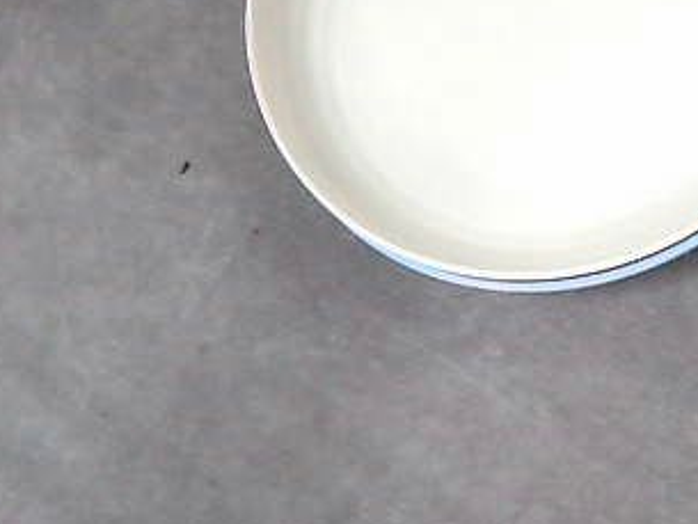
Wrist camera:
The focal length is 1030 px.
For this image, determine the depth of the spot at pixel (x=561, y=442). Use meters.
It's about 0.324 meters away.
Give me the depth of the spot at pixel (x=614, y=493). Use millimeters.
311 millimeters.
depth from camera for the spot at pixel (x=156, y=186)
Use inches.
Maybe 16.3 inches.
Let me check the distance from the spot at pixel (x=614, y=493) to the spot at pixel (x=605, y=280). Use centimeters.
Estimated: 6.7 centimeters.
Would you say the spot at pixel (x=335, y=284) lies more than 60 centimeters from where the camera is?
No
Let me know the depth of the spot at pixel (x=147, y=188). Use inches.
Maybe 16.4 inches.
